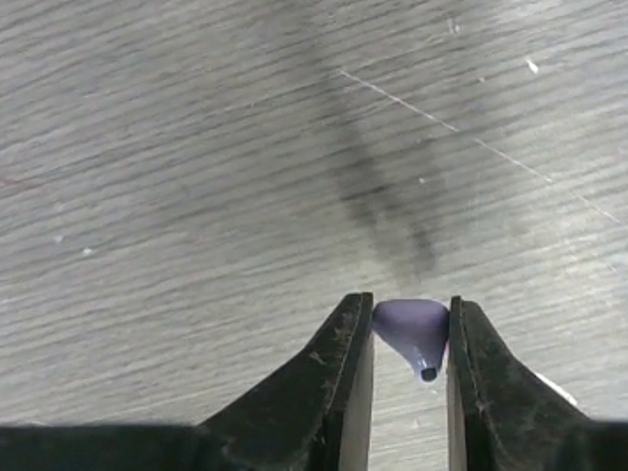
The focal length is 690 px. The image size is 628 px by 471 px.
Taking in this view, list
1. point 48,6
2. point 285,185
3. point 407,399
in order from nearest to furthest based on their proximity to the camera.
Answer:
point 48,6, point 285,185, point 407,399

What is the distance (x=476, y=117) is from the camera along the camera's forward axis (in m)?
0.132

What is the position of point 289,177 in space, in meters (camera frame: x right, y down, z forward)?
(-0.005, -0.012, 0.145)

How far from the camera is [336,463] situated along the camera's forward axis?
0.223 ft

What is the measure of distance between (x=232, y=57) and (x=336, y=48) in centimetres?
1.9

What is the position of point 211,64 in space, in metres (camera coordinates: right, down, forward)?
(-0.018, -0.031, 0.129)

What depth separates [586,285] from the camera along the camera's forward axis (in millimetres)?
161

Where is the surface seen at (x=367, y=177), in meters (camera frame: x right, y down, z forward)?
(0.011, -0.012, 0.144)

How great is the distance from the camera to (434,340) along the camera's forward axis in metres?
0.136

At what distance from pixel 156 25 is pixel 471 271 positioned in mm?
86

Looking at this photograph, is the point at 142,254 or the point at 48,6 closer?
the point at 48,6

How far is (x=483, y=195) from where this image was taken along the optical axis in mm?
144

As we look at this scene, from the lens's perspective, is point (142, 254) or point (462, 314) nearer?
point (462, 314)

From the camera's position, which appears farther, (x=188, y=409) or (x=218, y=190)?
(x=188, y=409)

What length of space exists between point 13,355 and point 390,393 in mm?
99

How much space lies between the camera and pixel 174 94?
0.134 metres

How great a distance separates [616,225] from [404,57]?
6.3cm

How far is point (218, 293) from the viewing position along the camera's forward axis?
0.170 m

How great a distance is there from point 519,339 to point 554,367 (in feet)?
0.055

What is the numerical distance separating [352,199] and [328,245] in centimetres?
1.5

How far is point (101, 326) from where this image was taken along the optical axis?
18.2 cm

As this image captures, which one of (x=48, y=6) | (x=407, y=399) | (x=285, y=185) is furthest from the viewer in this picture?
(x=407, y=399)

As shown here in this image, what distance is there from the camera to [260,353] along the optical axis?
0.607 ft
